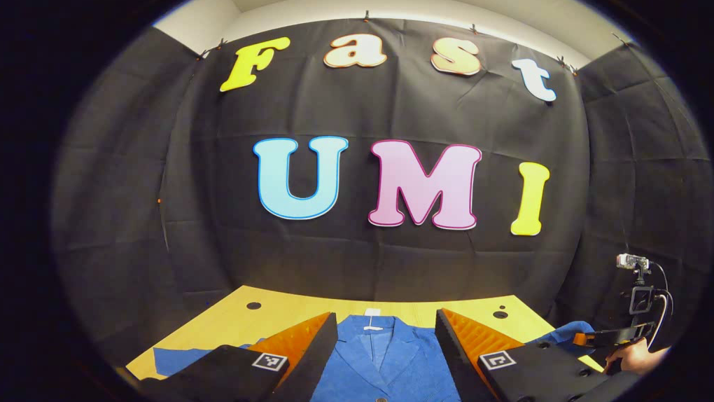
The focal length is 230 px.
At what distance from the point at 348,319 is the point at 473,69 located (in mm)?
1090

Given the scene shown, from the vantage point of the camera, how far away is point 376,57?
70.0 cm

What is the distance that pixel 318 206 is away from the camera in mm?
753

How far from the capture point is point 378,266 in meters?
0.74

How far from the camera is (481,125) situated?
0.64 metres

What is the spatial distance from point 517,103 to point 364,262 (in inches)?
35.14

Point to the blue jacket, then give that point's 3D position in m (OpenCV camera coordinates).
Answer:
(384, 382), at (0.042, 0.425, 0.316)

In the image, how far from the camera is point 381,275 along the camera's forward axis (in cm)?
74.3

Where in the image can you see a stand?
[640,286]

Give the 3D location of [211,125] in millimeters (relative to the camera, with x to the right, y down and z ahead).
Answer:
(-634, -382, 769)

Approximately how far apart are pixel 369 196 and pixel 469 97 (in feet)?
1.78

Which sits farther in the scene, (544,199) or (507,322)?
(544,199)

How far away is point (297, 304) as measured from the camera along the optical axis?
0.71m

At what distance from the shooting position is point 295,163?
75.5cm

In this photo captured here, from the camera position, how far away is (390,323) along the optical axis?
0.57 meters

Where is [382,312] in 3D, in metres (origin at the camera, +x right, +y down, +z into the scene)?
(0.078, 0.423, 0.666)

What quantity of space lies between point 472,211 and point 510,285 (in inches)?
15.34

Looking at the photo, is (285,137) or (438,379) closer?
(438,379)

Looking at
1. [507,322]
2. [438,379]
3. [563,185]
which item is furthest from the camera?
[563,185]
